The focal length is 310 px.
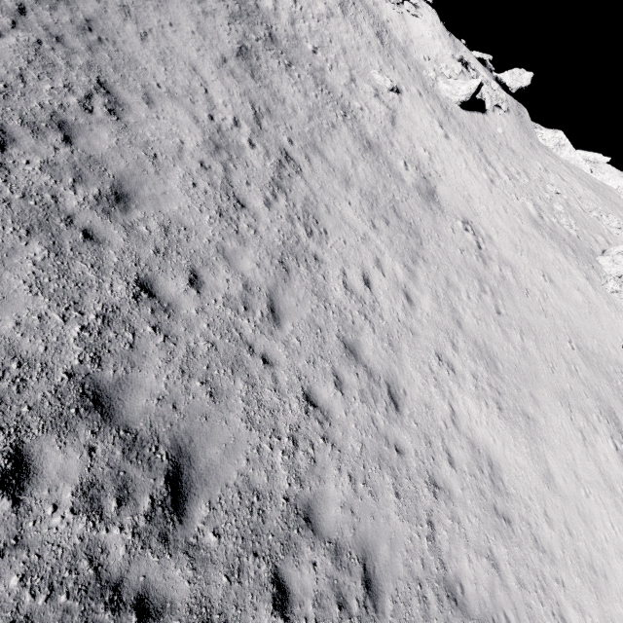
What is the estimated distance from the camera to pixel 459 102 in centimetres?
2717

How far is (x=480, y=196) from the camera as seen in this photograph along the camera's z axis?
20.1 meters

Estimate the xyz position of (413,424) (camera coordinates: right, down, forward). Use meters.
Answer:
(2.80, 3.12, 8.58)

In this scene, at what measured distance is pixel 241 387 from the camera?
6207 mm

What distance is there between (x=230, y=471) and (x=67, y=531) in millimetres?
2195

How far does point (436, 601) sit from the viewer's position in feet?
21.3

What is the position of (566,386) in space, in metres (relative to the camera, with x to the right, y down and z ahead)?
(11.04, 3.27, 13.52)

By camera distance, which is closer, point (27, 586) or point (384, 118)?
point (27, 586)

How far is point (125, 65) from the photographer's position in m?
8.67

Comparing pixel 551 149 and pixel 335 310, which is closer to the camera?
pixel 335 310

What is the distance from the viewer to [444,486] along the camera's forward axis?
26.7 feet

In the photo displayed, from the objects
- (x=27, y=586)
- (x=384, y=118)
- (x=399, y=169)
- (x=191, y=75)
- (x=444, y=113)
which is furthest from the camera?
(x=444, y=113)

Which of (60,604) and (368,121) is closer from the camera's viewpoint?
(60,604)

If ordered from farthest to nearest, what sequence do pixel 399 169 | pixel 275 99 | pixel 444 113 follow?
pixel 444 113
pixel 399 169
pixel 275 99

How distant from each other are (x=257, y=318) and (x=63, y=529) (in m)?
4.60

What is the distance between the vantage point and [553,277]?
18500mm

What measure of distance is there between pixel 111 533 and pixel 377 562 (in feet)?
15.9

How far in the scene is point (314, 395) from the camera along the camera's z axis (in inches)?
282

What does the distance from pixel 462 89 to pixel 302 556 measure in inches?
1331

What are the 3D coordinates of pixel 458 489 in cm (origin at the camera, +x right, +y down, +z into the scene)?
(396, 477, 837)

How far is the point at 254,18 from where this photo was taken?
50.3ft

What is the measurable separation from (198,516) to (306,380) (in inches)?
131

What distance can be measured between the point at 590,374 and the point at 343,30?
25.5 meters
